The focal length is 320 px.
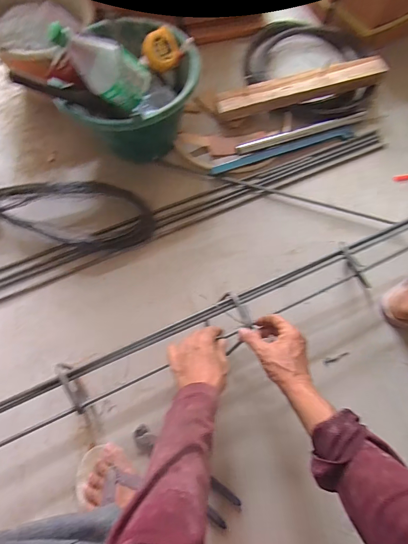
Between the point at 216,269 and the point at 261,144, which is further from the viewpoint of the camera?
the point at 261,144

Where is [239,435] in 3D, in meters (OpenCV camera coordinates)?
(0.067, 0.309, 0.601)

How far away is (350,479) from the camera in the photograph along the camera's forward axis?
0.339 m

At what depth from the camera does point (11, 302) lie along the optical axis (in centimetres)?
66.4

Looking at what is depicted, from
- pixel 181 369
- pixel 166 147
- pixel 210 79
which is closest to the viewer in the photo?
pixel 181 369

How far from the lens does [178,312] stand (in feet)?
2.163

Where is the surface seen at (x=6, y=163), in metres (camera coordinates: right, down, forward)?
(-0.460, -0.253, 0.744)

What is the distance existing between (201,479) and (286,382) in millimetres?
176

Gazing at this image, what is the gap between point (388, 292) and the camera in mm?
671

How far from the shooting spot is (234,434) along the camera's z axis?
602mm

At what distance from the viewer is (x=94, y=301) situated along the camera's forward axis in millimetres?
662

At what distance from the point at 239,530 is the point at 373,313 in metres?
0.475

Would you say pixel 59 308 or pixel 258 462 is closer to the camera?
pixel 258 462

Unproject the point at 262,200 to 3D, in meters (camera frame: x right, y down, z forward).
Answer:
(0.136, -0.165, 0.741)

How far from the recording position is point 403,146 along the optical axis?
80.6 cm

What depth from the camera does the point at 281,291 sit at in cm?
67.9

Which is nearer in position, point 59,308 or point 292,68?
point 59,308

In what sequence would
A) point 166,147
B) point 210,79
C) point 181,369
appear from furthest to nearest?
point 210,79 > point 166,147 > point 181,369

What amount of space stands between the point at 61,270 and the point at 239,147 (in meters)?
0.482

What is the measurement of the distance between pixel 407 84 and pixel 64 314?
39.90 inches

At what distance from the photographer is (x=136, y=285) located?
2.201 feet

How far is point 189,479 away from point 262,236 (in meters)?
0.510

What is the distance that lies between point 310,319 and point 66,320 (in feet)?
1.646
